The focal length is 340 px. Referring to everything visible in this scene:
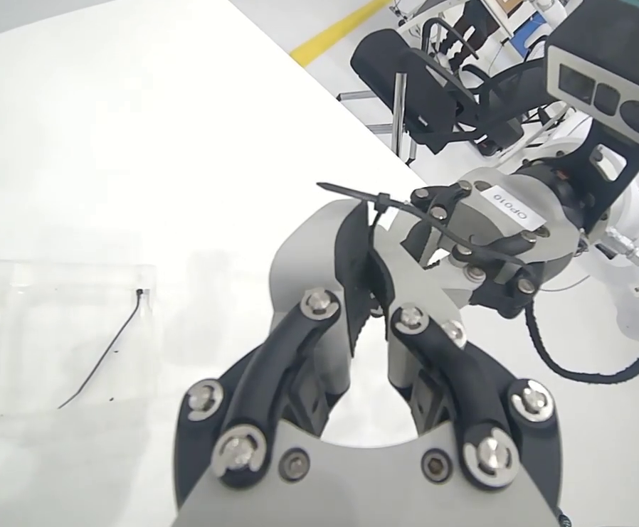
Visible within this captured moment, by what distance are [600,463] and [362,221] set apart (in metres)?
2.601

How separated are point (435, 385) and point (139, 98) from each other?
1.336 feet

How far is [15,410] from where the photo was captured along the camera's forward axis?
0.763 feet

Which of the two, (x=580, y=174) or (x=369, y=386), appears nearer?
(x=580, y=174)

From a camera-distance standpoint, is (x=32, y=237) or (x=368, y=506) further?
(x=32, y=237)

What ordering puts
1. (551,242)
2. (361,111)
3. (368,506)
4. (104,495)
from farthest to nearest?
(361,111) > (104,495) > (551,242) > (368,506)

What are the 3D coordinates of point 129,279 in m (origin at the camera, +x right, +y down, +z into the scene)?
(-0.153, 0.012, 0.294)

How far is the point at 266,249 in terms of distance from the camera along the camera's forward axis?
37.5cm

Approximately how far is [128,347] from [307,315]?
0.787ft

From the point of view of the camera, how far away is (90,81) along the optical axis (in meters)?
0.336

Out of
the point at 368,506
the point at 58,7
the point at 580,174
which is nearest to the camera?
the point at 368,506

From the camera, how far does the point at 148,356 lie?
28.2 centimetres

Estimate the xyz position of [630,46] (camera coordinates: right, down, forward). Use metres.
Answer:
(0.110, -0.077, 0.096)

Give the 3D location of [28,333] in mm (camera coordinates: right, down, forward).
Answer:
(-194, 47, 250)

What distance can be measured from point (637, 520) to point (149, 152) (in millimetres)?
2958

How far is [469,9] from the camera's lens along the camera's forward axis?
1773mm

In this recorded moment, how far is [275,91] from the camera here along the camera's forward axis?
0.485 m

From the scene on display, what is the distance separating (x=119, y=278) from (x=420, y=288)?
0.887 feet

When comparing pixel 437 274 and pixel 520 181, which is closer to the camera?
pixel 437 274

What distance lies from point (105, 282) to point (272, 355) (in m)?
0.256

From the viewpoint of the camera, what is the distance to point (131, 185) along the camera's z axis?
0.322 meters

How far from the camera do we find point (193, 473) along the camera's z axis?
0.227ft

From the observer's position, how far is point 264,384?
0.250 feet
